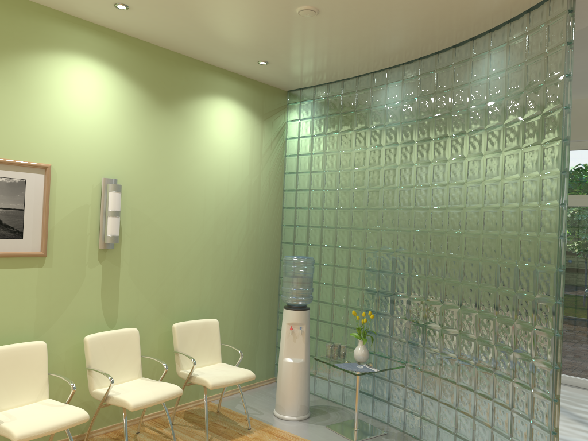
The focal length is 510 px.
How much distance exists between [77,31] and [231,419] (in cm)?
356

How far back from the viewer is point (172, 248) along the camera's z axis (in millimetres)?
4723

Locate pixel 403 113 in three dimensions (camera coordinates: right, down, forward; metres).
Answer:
(1.02, -0.99, 4.71)

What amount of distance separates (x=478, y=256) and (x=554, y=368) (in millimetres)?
1019

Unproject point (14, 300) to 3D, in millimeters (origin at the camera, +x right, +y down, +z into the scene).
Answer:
(-2023, 575, 3680)

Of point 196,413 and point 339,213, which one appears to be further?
point 339,213

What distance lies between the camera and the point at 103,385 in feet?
12.9

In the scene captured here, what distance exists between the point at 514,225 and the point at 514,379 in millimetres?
1052

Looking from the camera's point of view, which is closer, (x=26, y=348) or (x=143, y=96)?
(x=26, y=348)

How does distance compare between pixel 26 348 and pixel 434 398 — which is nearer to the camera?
pixel 26 348

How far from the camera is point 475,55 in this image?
4.02 meters

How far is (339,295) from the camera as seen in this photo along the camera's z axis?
5.25 metres

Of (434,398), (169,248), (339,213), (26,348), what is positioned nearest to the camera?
(26,348)

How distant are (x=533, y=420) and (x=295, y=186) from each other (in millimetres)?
3352

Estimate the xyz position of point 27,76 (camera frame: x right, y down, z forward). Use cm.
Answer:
(-194, -105, 371)

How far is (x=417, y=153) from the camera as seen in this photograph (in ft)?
14.9

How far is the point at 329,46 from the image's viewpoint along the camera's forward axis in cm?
438

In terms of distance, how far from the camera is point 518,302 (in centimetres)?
347

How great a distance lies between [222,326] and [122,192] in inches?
69.3

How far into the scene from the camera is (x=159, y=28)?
4134 millimetres

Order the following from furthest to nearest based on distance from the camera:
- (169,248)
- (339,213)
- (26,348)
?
(339,213) → (169,248) → (26,348)

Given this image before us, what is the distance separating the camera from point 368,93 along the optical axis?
5.07m

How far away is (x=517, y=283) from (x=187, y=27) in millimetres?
3158
